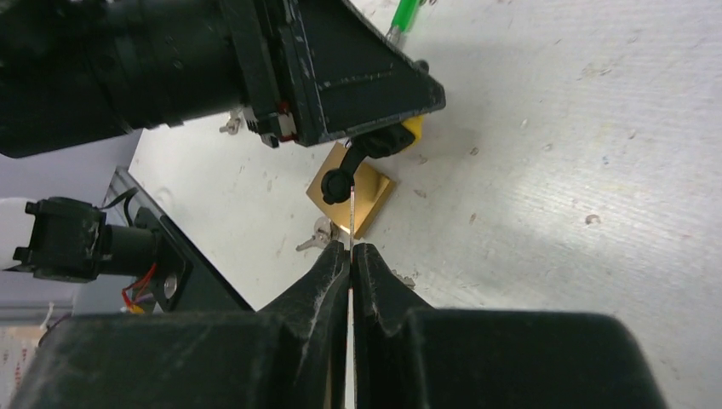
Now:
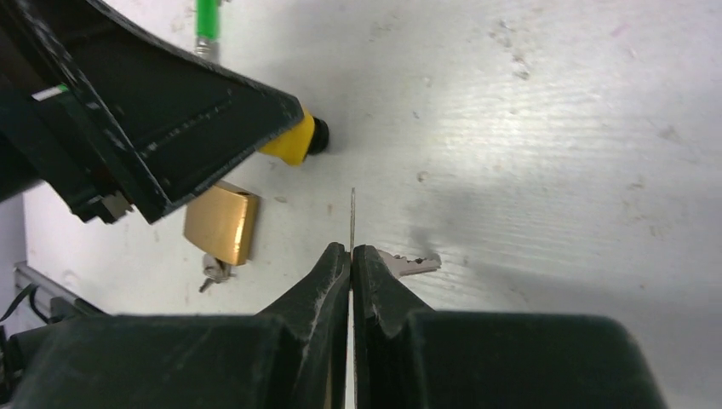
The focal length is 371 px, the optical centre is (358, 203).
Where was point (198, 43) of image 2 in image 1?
[390, 31]
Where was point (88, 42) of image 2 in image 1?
moved
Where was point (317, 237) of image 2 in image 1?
[447, 240]
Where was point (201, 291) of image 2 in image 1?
[297, 250]
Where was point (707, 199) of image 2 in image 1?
out of view
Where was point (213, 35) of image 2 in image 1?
[405, 28]
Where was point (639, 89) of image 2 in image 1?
out of view
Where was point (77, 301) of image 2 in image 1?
[162, 217]
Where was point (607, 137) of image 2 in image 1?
out of view
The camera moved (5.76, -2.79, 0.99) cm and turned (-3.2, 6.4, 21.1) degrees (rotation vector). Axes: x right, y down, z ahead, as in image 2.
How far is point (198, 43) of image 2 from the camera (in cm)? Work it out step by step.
Match in image 1: (390, 31)
Lens distortion: small
With the camera's turn undone = (390, 31) rotated by (3.2, -6.4, -21.1) degrees = (280, 12)
Shift in x = 280 - 198 = 82 px
Pixels from centre = 280 - 358 = -78 px
Depth = (focal length * move right - pixels from centre * move ahead) / shift = (371 * 5.76 - (-78) * 0.99) / 82 = (2136.96 - (-77.22)) / 82 = 2214.18 / 82 = 27.0 cm
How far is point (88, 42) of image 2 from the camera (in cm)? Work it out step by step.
Match in image 1: it moved, so can't triangulate
Depth ~ 11.7 cm
